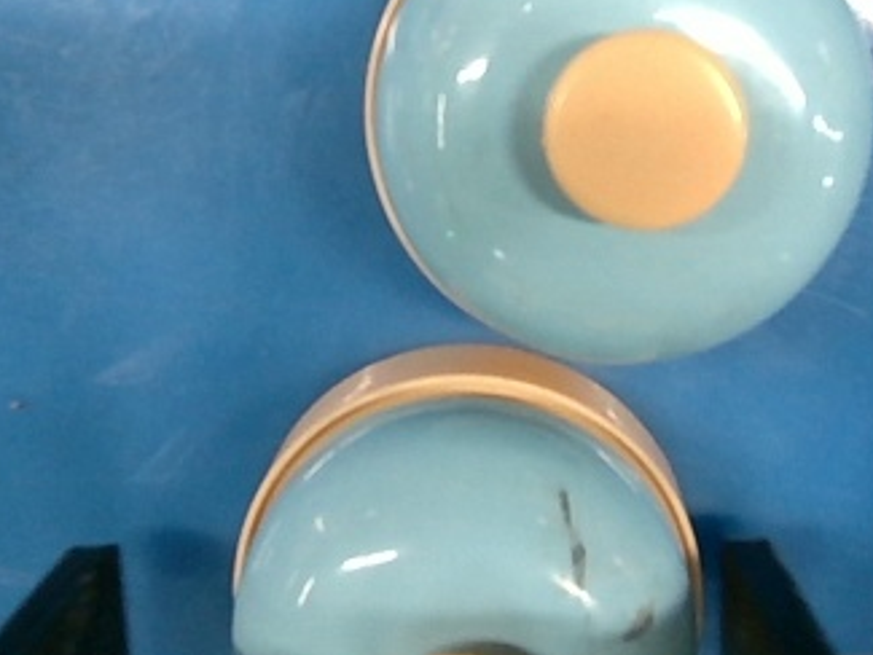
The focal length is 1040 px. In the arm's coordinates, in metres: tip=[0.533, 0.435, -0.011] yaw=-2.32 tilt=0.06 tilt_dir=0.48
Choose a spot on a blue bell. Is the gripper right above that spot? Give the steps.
Blue bell: at (471, 570)
Going straight down, the gripper lands at: (421, 562)
Offset right in the image ≈ 0.011 m
Offset up in the image ≈ 0.022 m
Image right, in the arm's axes = (cos(yaw), sin(yaw)) = (cos(-2.32), sin(-2.32)) = (-0.681, -0.732)
Image up, in the arm's axes = (-sin(yaw), cos(yaw)) = (0.732, -0.681)
Move = offset right × image right + offset up × image up = 0.011 × (-0.681, -0.732) + 0.022 × (0.732, -0.681) = (0.009, -0.023) m
New position = tip + move = (0.533, 0.435) + (0.009, -0.023) = (0.542, 0.412) m
Length of the move = √(0.009² + (-0.023)²) = 0.025 m
Lined up (within 0.02 m)? 0.025 ≥ 0.02, so no
